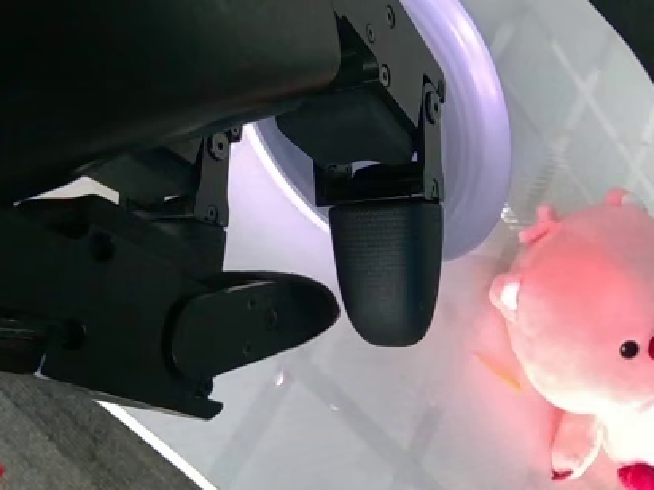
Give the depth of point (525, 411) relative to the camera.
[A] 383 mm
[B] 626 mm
A

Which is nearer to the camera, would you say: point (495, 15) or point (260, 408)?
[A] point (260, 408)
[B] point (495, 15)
A

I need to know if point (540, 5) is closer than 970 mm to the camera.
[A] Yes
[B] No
A

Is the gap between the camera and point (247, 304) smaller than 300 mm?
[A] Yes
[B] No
A

